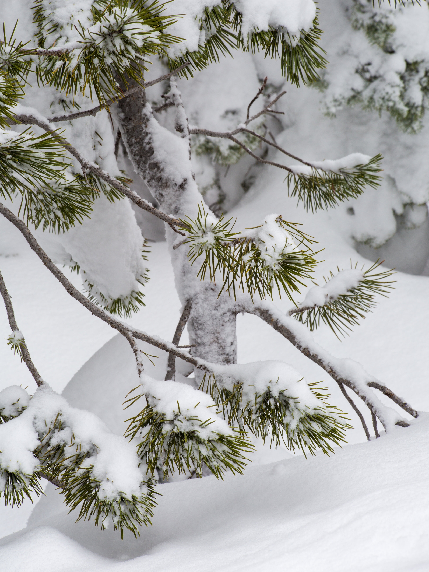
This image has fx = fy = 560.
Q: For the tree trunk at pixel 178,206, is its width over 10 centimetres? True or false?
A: false
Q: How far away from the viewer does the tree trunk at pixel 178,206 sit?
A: Roughly 89.9 centimetres from the viewpoint.
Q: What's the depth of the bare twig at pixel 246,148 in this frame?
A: I'd estimate 96.2 centimetres.
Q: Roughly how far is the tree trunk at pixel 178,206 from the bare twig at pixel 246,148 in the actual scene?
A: I get 16.9 centimetres.
